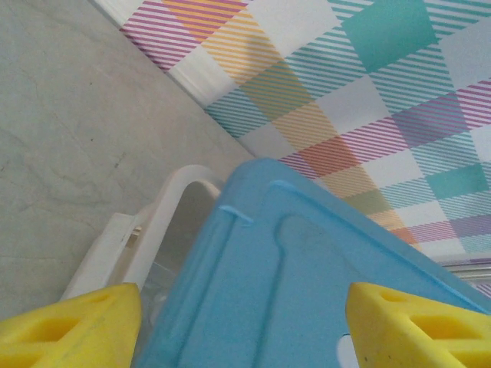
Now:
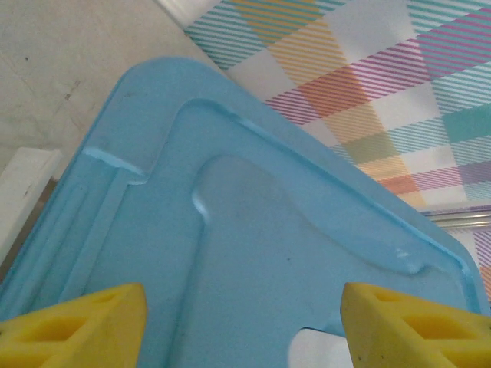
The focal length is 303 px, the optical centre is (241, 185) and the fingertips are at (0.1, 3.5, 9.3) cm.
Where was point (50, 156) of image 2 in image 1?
[133, 218]
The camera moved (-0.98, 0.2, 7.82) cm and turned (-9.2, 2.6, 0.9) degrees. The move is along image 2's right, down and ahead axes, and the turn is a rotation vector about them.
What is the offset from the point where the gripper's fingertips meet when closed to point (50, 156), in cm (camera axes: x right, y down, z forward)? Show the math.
In image 1: (133, 218)
Lens distortion: small
With the camera's turn undone = (133, 218) rotated by (9.2, -2.6, -0.9) degrees = (118, 171)
Disparity in x = 118 - 50 = 68 px
Pixels from centre = 118 - 241 = -123 px
Depth = (focal length · move right - pixels from centre · move ahead) / disparity = (303 · (-0.98) - (-123) · 7.82) / 68 = (-296.94 - (-961.86)) / 68 = 664.92 / 68 = 9.8 cm
Right of the camera = (x - centre x) · depth / focal length = (50 - 241) · 9.8 / 303 = -6.2 cm
Down from the camera = (y - centre y) · depth / focal length = (156 - 185) · 9.8 / 303 = -0.9 cm
Offset = (right, down, depth) - fingertips = (-6.2, -0.9, 9.8) - (0.1, 3.5, 9.3) = (-6.3, -4.4, 0.5) cm
Would closing now pinch that exact spot? no
